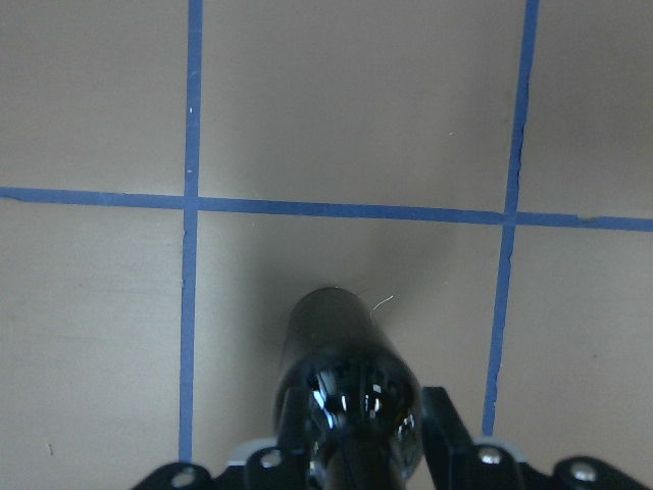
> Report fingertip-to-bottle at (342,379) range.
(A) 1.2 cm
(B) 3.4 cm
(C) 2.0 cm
(B)
